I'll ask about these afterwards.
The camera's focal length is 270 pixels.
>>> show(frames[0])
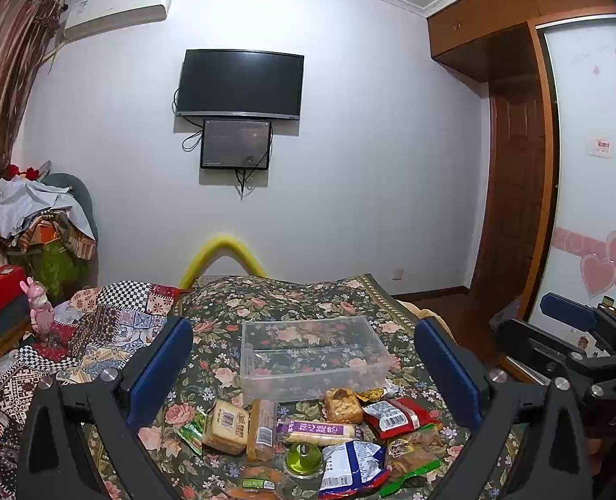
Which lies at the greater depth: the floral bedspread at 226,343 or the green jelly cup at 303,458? The floral bedspread.
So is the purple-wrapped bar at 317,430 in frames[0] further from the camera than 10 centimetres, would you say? Yep.
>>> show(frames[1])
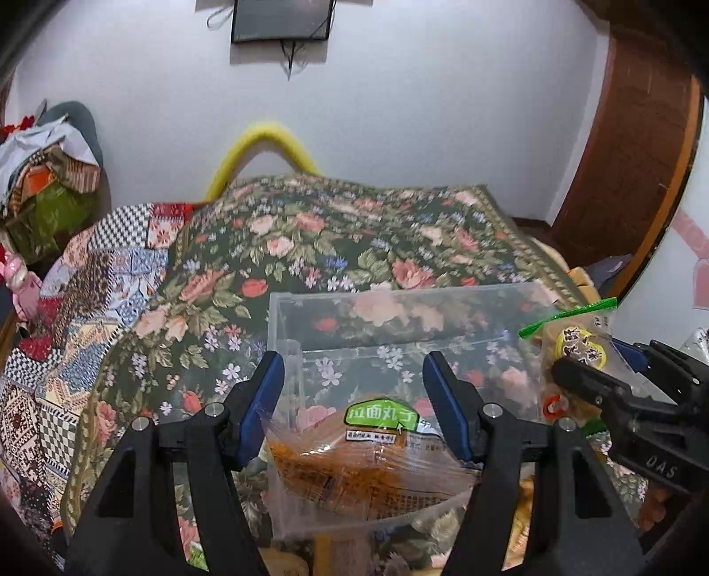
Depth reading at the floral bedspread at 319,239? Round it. ~33 centimetres.
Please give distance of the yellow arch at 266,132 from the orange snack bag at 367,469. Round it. ~128 centimetres.
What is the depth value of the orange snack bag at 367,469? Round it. ~7 centimetres.
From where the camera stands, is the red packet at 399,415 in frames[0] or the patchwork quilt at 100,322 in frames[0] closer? The red packet.
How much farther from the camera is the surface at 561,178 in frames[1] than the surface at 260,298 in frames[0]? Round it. 82 centimetres.
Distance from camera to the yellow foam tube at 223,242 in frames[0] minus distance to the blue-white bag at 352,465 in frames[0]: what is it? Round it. ~132 centimetres.
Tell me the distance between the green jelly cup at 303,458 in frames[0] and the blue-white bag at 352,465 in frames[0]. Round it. ~6 centimetres.
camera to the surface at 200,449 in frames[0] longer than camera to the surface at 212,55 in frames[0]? Nope.
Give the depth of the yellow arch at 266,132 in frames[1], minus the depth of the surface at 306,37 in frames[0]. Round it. -30 centimetres.
